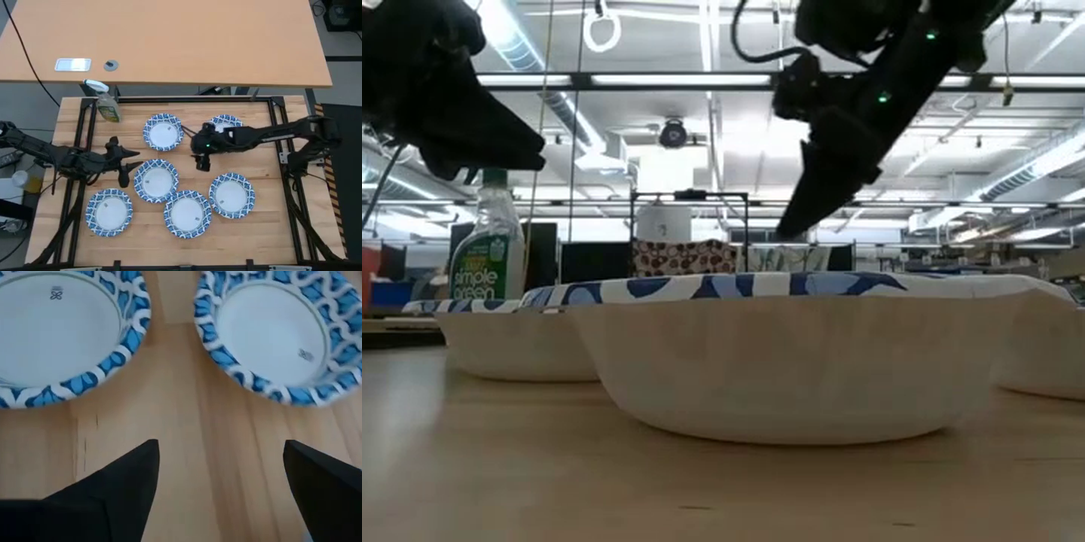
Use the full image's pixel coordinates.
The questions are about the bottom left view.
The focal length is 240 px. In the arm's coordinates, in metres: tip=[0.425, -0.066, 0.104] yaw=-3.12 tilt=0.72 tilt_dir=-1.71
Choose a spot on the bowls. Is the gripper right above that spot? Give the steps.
Bowls: at (280, 335)
Going straight down, the gripper lands at: (191, 472)
Error right in the image: about 0.097 m
Error up in the image: about 0.151 m
Image right, in the arm's axes = (cos(yaw), sin(yaw)) = (cos(-3.12), sin(-3.12)) = (-1.000, -0.022)
Image up, in the arm's axes = (-sin(yaw), cos(yaw)) = (0.022, -1.000)
Move = error right * image right + error up * image up = 0.097 * (-1.000, -0.022) + 0.151 * (0.022, -1.000) = (-0.094, -0.153) m
Goal = tip + move = (0.425, -0.066) + (-0.094, -0.153) = (0.331, -0.219) m
Length of the move = sqrt((-0.094)^2 + (-0.153)^2) = 0.180 m
Lined up (within 0.02 m)? 0.180 >= 0.02, so no
